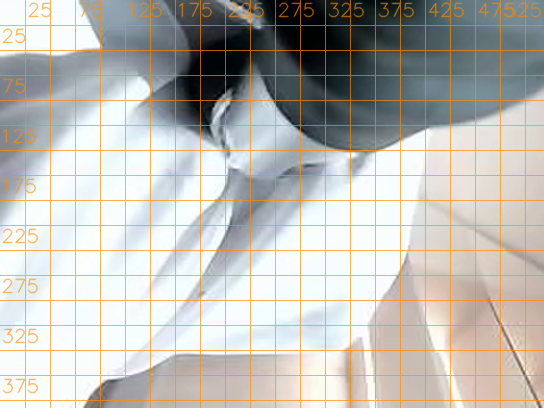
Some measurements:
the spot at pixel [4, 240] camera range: 3.8 in
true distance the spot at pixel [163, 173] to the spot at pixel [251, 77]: 1.0 in
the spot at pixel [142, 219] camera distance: 4.4 in
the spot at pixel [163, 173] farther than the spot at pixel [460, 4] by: 1.7 in
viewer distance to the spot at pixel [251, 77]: 4.3 in
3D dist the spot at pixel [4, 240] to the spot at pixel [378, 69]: 2.6 in
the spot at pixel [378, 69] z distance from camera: 3.3 in
